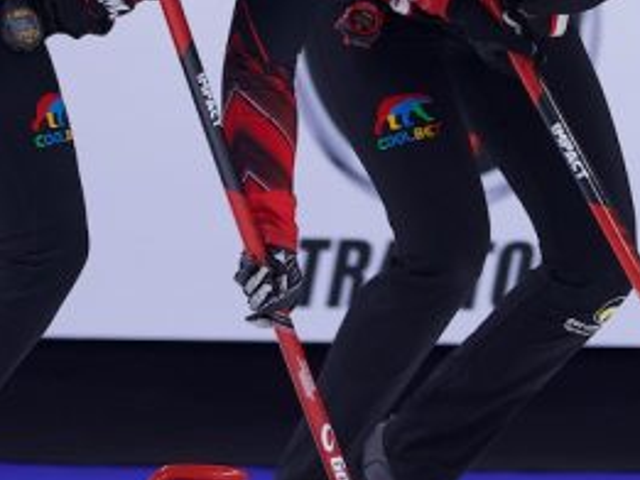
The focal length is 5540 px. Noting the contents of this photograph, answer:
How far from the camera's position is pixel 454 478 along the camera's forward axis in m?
8.34

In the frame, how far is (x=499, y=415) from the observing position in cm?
840

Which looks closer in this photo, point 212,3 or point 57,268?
point 57,268

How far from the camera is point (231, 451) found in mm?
10956

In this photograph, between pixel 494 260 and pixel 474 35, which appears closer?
pixel 474 35

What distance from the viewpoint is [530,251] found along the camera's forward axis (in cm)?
1073

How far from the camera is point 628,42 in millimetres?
10818

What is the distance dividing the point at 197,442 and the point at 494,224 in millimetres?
736

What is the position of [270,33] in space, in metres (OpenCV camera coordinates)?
(-0.07, -0.28, 7.54)

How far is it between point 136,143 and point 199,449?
0.64m

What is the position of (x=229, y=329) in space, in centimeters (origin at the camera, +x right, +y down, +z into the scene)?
(-18, 17, 1079)

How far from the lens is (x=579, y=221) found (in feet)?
26.8

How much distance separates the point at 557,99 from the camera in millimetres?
8139

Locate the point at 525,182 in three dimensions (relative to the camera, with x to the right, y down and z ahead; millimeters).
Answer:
(305, -85, 8197)

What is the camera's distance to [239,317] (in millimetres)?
10803

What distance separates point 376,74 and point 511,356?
0.53 metres

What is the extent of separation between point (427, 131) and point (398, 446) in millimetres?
552

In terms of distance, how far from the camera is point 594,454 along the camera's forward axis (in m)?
11.0

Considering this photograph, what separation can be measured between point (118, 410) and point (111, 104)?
0.61 m

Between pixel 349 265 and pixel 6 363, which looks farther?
pixel 349 265

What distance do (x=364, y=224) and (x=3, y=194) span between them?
12.3 feet
